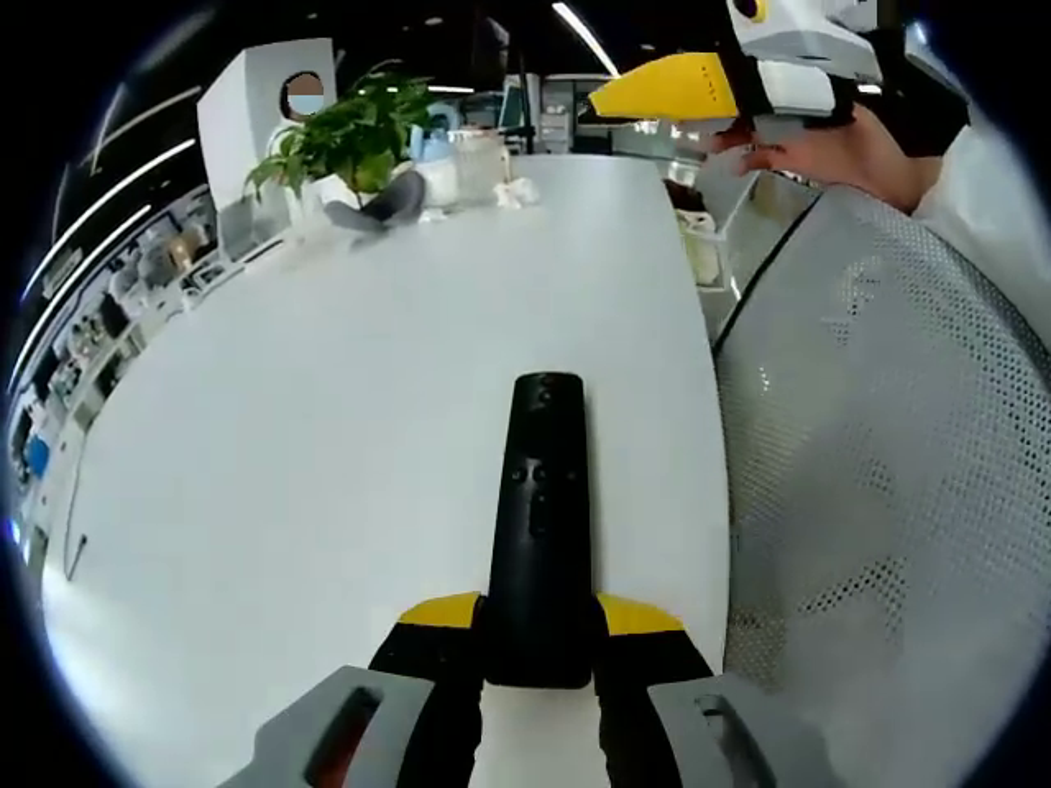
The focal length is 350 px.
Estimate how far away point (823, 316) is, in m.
0.135
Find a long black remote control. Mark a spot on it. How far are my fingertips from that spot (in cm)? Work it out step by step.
Where the fingertips would meet: pixel (537, 557), depth ≈ 12.4 cm
Long black remote control: pixel (537, 608), depth ≈ 10.0 cm
Ahead = object depth − fingertip depth = 10.0 − 12.4 = -2.4 cm
Right of the fingertips ≈ 0.1 cm
Down from the fingertips ≈ 0.9 cm
Straight-line distance = √(ahead² + right² + down²) = √((-2.4)² + 0.1² + 0.9²) = 2.6 cm
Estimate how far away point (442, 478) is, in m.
0.165
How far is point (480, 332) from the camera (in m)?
0.243
